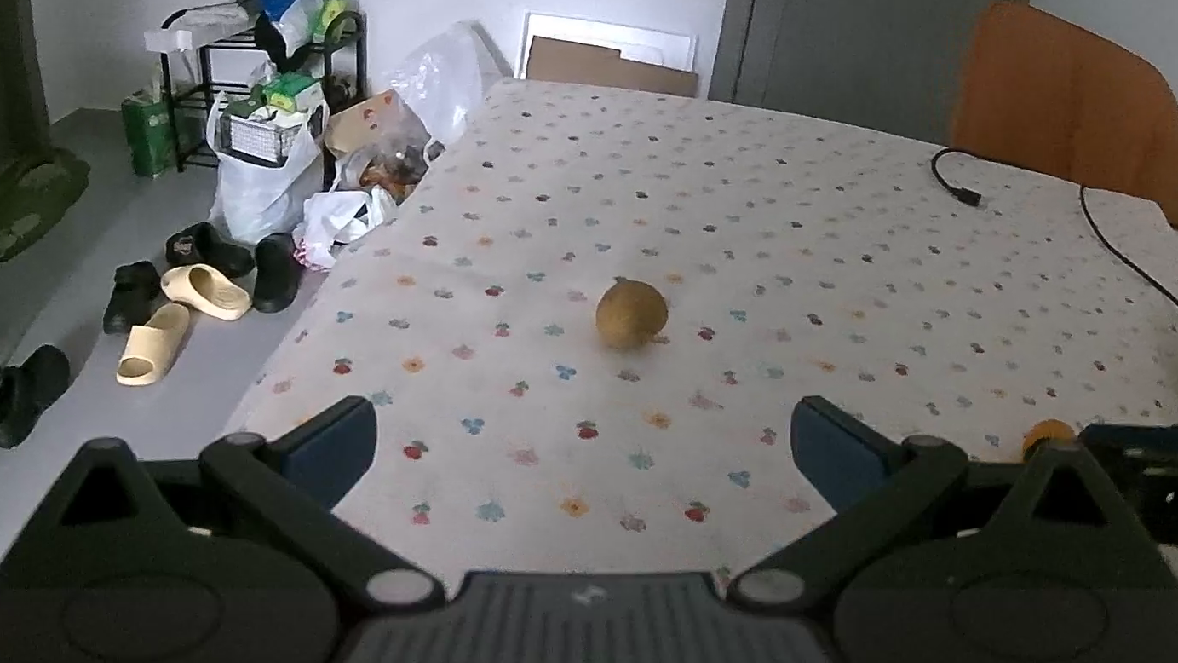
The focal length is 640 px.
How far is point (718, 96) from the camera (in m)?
1.678
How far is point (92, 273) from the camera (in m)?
1.260
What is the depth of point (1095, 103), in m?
0.647
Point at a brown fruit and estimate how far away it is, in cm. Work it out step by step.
Position in the image: (634, 311)
Endpoints: (604, 343), (655, 289)
Apparent size = √((655 − 604)² + (343 − 289)²) = 74 px
Real size ≈ 2.8 cm
Depth = focal length × real size ÷ apparent size = 640 × 2.8 ÷ 74 = 24.2 cm
